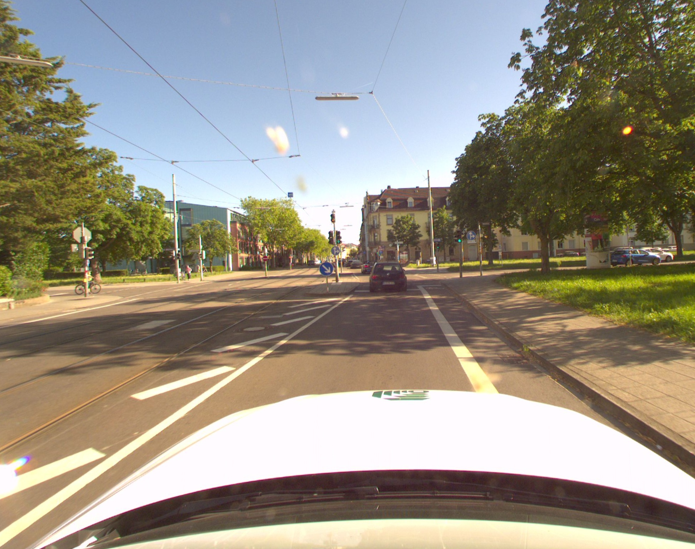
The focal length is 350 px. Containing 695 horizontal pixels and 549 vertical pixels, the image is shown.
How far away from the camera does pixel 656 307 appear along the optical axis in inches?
258

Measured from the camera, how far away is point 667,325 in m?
5.13

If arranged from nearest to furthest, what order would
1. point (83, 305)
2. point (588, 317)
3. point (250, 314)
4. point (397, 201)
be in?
1. point (588, 317)
2. point (250, 314)
3. point (83, 305)
4. point (397, 201)

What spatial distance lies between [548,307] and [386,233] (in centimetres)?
6597

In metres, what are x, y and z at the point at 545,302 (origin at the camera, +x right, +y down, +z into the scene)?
(5.39, 0.76, 8.83)

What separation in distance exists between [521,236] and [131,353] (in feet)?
255

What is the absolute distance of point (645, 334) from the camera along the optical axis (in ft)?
16.8

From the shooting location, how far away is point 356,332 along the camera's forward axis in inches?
291

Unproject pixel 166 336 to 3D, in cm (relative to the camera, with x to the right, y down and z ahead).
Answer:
(-374, 128, 805)

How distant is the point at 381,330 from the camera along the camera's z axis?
7.50 meters

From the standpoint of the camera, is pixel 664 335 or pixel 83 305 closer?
pixel 664 335

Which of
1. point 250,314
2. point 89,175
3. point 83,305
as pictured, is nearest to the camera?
point 250,314

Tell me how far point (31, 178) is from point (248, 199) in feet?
204

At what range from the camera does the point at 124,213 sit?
36.3 m

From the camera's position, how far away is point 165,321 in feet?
33.9

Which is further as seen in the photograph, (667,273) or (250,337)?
(667,273)

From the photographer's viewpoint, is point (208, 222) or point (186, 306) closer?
point (186, 306)

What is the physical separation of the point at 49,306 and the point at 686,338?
22889 mm

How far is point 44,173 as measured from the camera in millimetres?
18883

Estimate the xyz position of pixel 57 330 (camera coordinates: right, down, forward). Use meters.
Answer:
(-7.15, 1.36, 9.94)

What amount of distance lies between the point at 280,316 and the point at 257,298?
5.46 m

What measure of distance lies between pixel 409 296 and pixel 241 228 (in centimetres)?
7385

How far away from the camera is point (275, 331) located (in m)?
7.78
